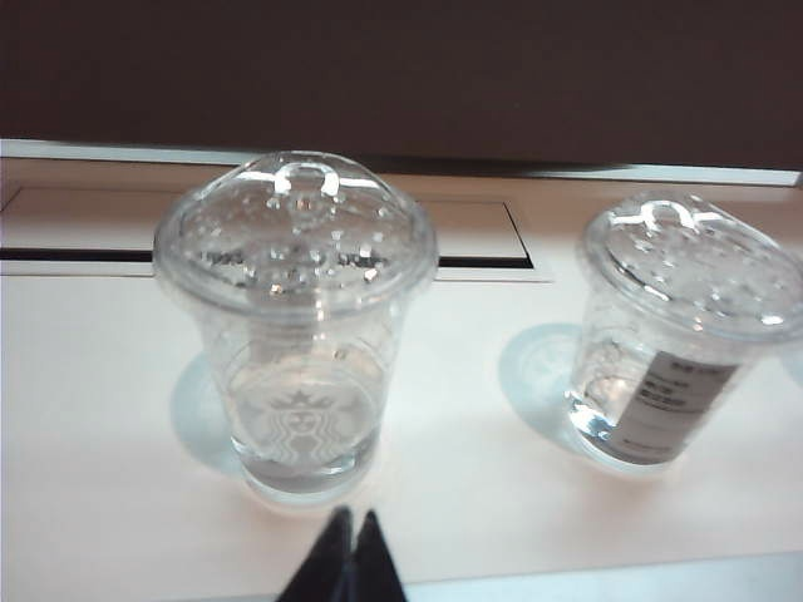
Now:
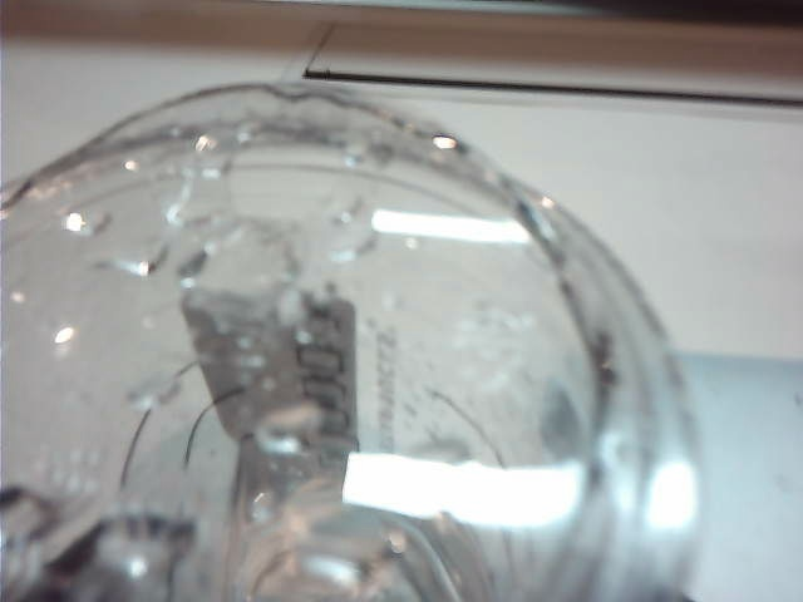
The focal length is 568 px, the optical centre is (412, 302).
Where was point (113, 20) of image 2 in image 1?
out of view
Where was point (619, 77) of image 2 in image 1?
hidden
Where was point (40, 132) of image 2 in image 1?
out of view
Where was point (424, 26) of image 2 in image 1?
[128, 190]
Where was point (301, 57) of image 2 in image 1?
out of view
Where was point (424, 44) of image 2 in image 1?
[121, 211]
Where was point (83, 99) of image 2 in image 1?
out of view
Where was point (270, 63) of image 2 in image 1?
out of view
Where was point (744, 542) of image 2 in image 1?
out of view
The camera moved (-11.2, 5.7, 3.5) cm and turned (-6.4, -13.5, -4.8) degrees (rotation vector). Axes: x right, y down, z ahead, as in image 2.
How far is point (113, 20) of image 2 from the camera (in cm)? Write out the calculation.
Match in image 1: out of view, so can't triangulate
Depth by eye: about 44.8 cm
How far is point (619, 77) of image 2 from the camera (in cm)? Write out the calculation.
Match in image 1: hidden, so can't triangulate
Depth by eye: about 37.8 cm
